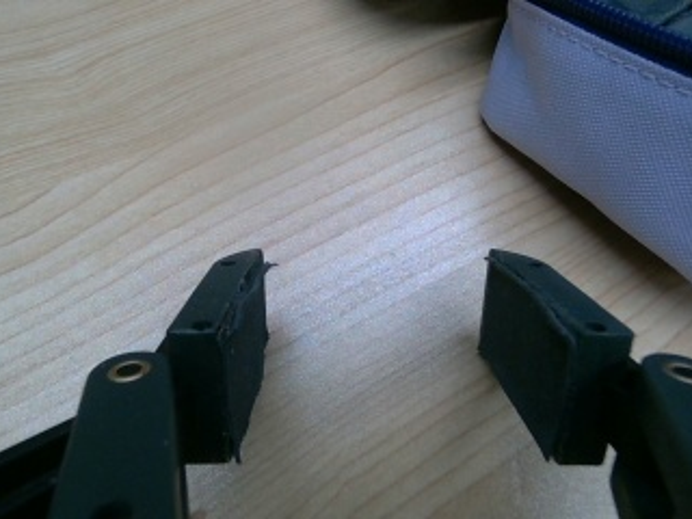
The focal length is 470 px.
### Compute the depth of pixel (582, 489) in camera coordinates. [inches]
Pixel (582, 489) appears at a camera distance of 4 inches.

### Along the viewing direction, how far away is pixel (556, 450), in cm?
The z-distance from the camera to pixel (556, 450) is 7 centimetres.

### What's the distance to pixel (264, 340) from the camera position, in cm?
Pixel (264, 340) is at a depth of 11 centimetres.

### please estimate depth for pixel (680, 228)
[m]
Relative to the camera, pixel (680, 228) sits at a depth of 0.10 metres.

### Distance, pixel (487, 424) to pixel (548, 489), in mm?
Pixel (487, 424) and pixel (548, 489) sit about 16 millimetres from each other.

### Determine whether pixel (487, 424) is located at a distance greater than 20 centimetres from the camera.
No.

